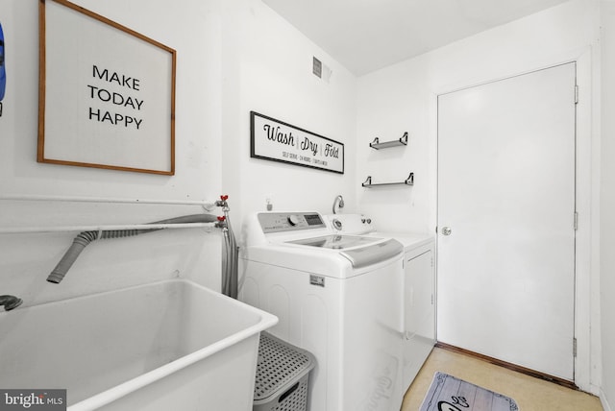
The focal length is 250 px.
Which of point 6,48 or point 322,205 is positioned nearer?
point 6,48

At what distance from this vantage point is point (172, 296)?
3.64 feet

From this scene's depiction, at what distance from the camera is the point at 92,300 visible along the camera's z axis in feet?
3.00

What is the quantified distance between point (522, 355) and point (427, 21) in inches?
102

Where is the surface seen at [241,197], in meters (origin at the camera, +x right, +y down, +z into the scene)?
(-0.43, -0.05, 1.61)

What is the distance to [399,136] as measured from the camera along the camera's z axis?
8.00 ft

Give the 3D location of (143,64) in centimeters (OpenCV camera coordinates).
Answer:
(-70, -60, 107)

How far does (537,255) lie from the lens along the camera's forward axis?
179 cm

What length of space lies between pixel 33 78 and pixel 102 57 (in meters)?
0.23

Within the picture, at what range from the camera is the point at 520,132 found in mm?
1861

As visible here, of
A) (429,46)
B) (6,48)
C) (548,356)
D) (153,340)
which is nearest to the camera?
(6,48)

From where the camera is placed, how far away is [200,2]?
1.27m

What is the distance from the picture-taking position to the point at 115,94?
0.99 meters

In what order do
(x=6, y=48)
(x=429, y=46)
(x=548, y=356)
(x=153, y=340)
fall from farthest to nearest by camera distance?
(x=429, y=46), (x=548, y=356), (x=153, y=340), (x=6, y=48)

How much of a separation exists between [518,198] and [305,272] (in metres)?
1.79

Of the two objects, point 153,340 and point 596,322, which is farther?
point 596,322

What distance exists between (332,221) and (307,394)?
1116 mm

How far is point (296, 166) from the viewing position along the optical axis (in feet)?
6.56

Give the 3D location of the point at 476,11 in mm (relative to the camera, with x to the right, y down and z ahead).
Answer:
(1218, -1405, 1802)

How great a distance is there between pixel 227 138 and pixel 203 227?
0.59 metres

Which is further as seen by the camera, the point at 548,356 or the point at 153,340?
the point at 548,356

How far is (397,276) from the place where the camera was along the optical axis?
135 centimetres

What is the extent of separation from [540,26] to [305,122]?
5.99ft
